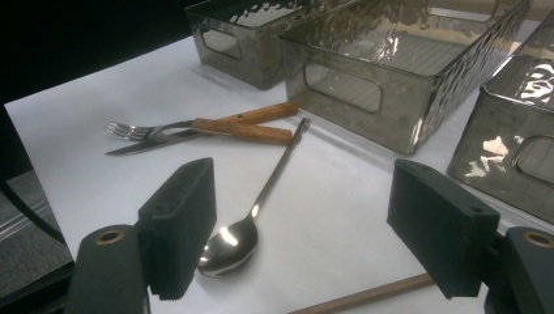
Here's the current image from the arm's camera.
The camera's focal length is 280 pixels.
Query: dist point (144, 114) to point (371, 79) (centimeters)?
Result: 26.1 cm
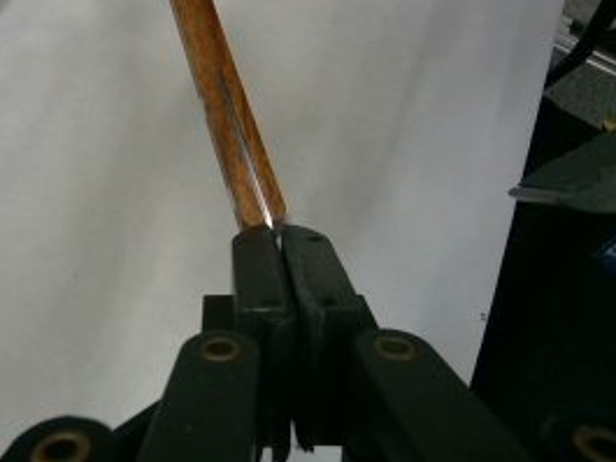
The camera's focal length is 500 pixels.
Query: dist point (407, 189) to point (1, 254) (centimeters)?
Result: 15.1 cm
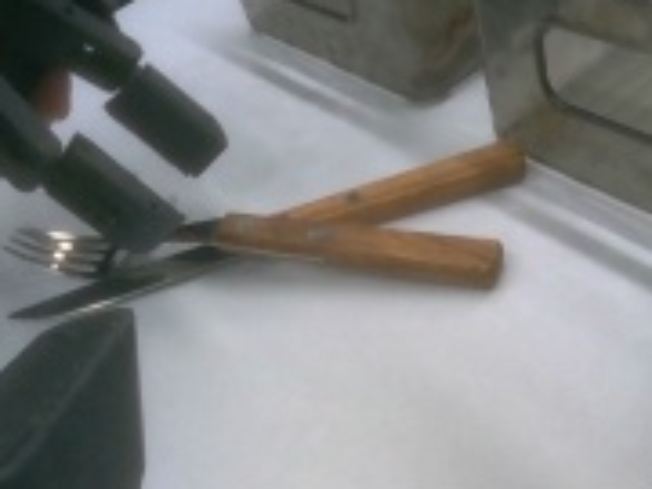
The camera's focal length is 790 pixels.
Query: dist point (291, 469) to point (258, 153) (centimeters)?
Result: 16.1 cm
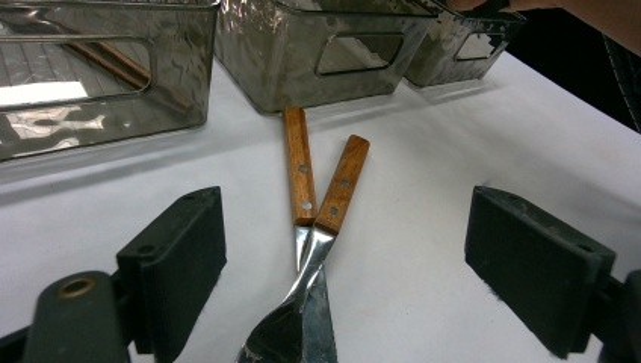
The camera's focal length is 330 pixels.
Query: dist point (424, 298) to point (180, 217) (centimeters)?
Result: 13.9 cm
